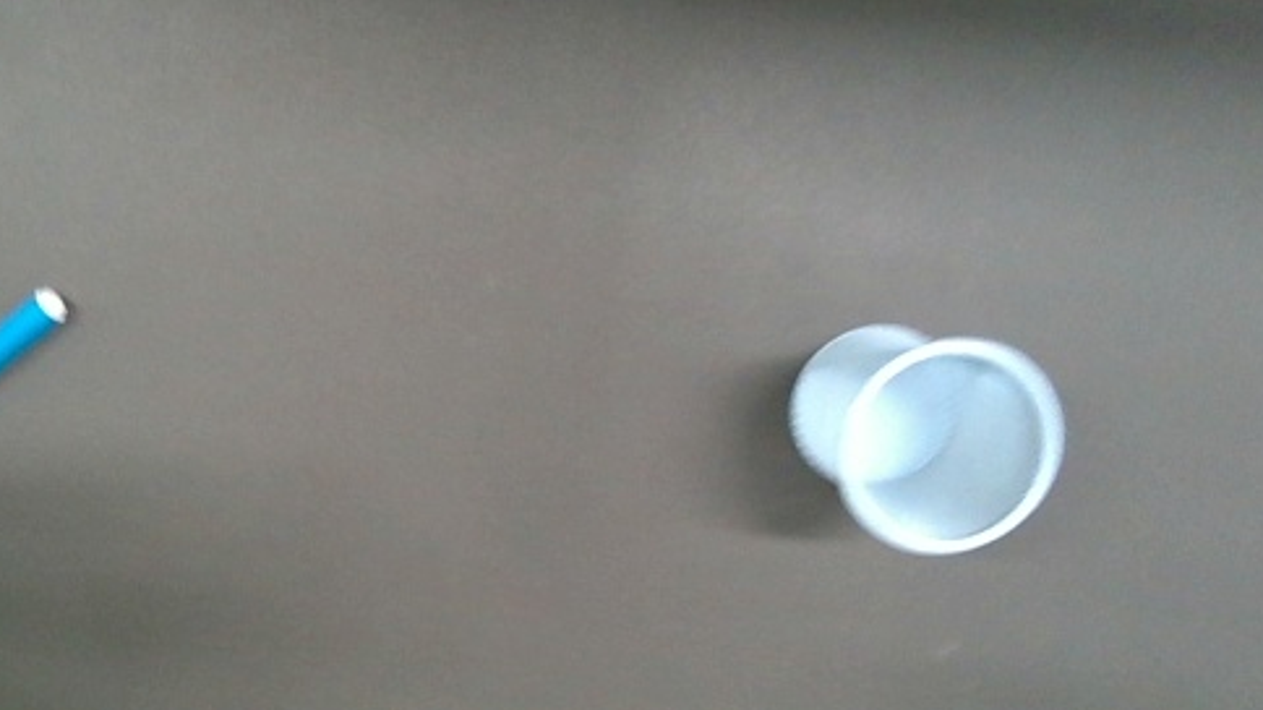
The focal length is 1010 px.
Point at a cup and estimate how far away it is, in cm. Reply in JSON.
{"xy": [938, 434], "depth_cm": 49.5}
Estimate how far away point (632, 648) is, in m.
0.537
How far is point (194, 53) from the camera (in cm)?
48.5
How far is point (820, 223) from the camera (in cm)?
49.7
